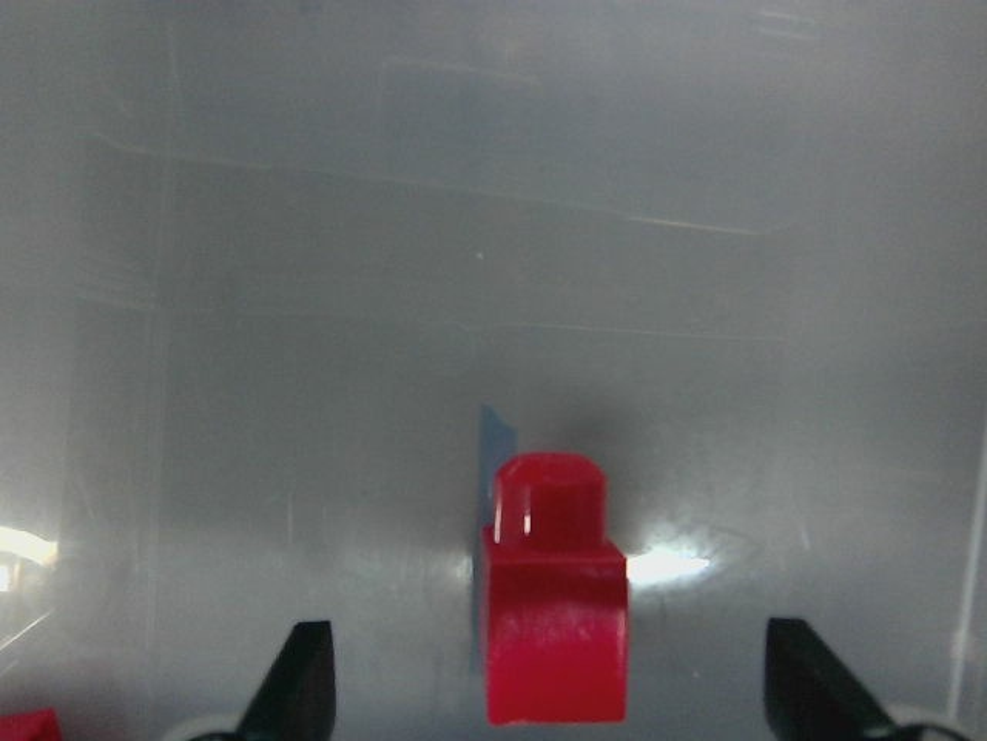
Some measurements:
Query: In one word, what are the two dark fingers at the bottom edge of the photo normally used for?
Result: Grasping
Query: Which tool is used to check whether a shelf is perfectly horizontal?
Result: A spirit level
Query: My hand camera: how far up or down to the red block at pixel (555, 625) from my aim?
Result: up: 0.003m
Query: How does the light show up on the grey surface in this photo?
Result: It makes bright, glaring reflections on the shiny surface.
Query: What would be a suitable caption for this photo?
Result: A red object with a narrower top sits on a scuffed grey surface.
